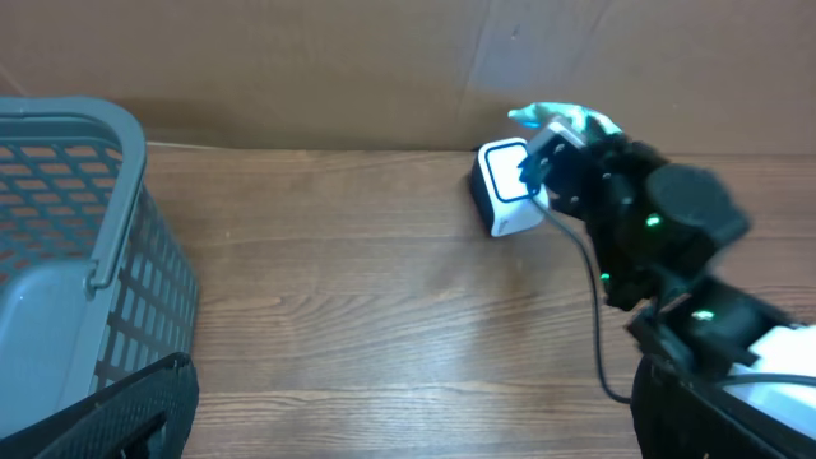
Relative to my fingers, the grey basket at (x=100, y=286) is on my left.
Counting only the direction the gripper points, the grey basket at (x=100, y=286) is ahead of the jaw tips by 174 millimeters.
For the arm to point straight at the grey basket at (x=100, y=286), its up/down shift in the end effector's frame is 92 millimeters down.
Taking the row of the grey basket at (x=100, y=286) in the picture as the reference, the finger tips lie below it.
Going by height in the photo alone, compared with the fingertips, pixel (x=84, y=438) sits lower.
